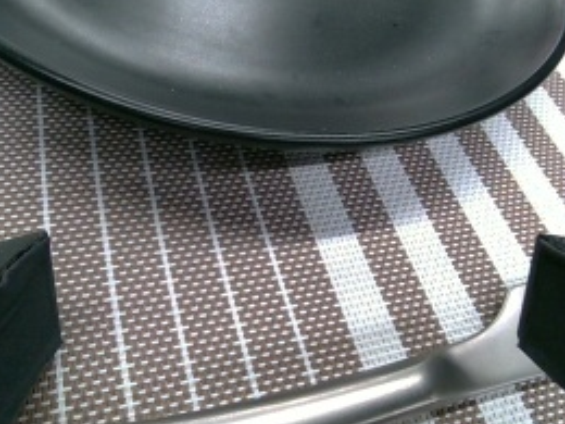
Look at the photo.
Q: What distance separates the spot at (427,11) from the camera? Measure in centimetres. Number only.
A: 16.6
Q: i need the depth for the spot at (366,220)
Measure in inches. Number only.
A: 5.0
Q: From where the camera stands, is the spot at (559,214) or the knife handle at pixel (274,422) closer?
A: knife handle at pixel (274,422)
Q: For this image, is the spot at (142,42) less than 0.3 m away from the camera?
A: yes
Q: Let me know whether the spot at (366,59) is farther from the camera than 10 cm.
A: yes
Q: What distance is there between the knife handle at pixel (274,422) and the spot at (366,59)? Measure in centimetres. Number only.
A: 10.8
